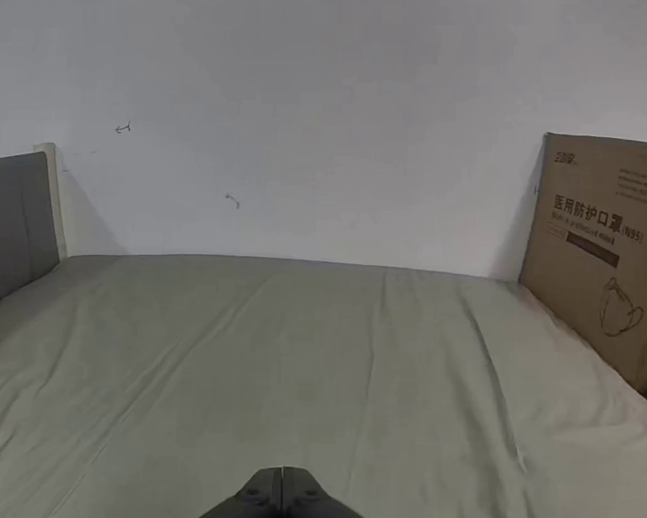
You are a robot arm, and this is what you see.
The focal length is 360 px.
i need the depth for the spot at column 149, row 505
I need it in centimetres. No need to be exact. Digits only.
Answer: 25
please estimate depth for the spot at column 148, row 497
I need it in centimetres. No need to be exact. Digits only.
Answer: 25
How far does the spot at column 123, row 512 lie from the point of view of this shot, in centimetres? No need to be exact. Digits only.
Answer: 23
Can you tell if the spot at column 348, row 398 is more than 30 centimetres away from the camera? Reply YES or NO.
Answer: YES
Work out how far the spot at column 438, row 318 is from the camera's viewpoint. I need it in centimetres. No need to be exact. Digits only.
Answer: 72
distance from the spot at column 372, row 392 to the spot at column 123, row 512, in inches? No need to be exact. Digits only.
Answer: 14
